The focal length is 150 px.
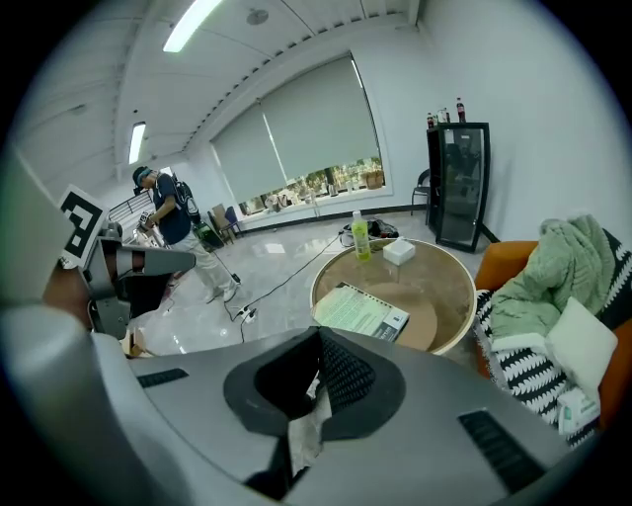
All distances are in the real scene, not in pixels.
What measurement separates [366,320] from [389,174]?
2.23 metres

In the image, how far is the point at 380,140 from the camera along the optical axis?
170.0 cm

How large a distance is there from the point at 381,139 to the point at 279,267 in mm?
2210

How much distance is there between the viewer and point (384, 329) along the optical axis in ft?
1.09

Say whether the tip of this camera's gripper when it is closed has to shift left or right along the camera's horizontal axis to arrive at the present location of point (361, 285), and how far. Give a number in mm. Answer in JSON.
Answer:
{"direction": "right", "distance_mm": 164}

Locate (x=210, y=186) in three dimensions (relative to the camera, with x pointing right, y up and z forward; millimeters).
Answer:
(-2827, 1785, 3179)

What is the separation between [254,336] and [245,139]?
136.23 inches

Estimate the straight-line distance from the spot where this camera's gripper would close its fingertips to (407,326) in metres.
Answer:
0.37

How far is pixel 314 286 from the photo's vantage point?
1.971ft

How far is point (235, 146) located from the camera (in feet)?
8.43

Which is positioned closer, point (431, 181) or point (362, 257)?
point (362, 257)

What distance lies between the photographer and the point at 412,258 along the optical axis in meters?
0.56

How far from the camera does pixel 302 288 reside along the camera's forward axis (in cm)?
131.1

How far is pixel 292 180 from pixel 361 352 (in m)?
3.03

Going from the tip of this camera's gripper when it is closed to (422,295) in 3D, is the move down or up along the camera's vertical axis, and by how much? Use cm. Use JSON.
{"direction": "down", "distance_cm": 7.6}

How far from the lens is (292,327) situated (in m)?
0.97

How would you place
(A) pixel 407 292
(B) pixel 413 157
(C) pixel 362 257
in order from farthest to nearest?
(B) pixel 413 157
(C) pixel 362 257
(A) pixel 407 292

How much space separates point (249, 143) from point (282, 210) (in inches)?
63.01

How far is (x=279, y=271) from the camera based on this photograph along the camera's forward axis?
1.67 m

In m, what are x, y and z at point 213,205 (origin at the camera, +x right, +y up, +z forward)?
(-2.890, 1.361, 3.473)

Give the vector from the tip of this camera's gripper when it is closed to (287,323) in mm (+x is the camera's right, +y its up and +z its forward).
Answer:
(-222, -449, 908)

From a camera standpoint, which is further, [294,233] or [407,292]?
[294,233]

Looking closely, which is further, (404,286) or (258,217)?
(258,217)

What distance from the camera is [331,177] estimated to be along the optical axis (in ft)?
7.92

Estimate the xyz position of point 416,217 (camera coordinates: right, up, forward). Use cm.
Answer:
(133.3, 50.6, 180.8)

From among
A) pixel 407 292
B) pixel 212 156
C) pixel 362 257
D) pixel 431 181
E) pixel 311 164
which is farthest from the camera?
pixel 212 156

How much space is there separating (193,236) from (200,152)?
11.000ft
